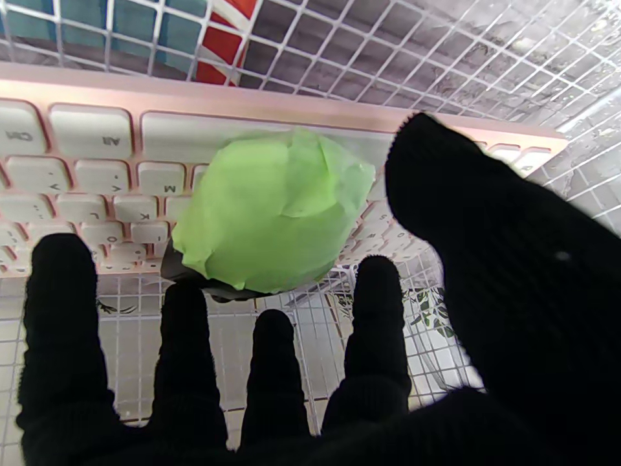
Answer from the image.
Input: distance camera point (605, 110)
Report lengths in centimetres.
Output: 22.0 centimetres
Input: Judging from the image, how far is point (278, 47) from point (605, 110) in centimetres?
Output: 20.5 centimetres
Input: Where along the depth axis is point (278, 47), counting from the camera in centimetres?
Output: 13.3 centimetres
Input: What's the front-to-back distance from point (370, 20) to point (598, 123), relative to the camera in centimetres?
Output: 9.2 centimetres
